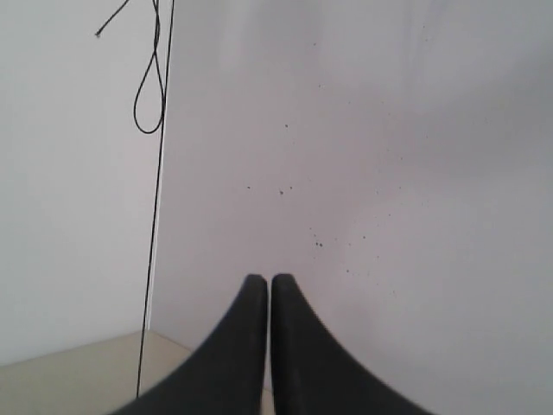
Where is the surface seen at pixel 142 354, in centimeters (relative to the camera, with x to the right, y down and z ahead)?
(-32.1, 39.3, 103.5)

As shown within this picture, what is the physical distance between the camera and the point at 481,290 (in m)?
0.623

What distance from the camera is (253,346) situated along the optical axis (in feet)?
0.262

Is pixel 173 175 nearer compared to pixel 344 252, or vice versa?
pixel 344 252

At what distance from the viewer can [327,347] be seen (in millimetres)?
80

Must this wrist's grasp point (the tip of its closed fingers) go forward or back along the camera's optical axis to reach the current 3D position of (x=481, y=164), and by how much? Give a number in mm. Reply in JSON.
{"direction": "forward", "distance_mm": 496}

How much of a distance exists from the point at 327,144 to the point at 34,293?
2.257ft

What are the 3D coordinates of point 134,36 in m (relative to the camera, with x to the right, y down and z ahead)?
(-0.330, -0.363, 1.004)

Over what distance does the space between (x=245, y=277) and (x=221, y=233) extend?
0.118 meters

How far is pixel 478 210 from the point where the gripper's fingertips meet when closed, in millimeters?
581

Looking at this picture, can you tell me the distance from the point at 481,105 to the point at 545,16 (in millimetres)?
132

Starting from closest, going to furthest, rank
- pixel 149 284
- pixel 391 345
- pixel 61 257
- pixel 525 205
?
pixel 525 205 → pixel 391 345 → pixel 61 257 → pixel 149 284

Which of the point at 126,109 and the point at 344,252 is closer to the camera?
the point at 344,252

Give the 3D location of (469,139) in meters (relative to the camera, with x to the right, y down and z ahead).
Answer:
(0.283, -0.076, 0.625)

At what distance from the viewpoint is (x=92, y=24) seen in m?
0.921

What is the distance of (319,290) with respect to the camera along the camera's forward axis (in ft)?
2.651

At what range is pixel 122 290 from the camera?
1.083 meters

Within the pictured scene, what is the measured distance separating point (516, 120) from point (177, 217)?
0.779 meters

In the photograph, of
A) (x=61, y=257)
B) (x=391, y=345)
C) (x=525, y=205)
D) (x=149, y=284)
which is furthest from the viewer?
(x=149, y=284)

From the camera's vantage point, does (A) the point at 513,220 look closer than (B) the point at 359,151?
Yes

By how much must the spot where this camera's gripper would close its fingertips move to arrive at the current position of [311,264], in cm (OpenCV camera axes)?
(7.0, 10.9, 69.8)

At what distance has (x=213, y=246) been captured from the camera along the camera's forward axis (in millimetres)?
1002

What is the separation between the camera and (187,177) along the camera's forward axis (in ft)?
3.453

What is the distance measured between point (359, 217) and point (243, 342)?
26.86 inches

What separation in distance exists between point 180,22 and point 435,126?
68.9cm

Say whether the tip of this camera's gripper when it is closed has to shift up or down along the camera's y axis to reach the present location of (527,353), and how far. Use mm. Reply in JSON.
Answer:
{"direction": "down", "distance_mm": 189}

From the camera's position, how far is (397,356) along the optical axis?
2.338ft
